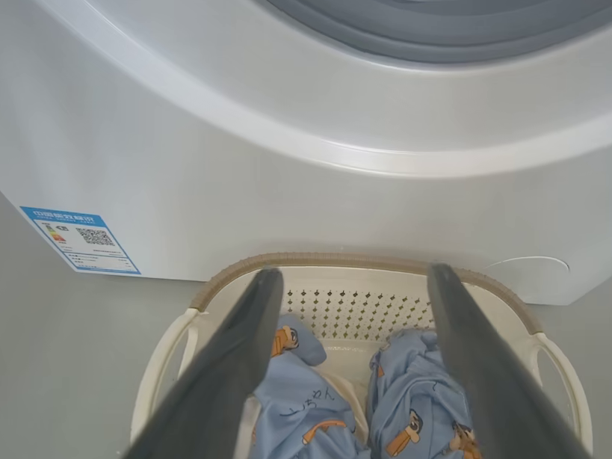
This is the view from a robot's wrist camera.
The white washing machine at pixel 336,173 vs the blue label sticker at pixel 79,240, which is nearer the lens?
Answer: The white washing machine
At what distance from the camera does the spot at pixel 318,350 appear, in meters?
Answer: 0.357 meters
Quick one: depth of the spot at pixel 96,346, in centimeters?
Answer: 41.1 centimeters
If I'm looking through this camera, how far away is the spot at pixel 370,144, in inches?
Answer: 10.2 inches
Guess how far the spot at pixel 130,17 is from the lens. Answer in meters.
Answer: 0.201 meters
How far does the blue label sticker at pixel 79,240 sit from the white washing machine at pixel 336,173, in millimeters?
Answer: 254 millimeters
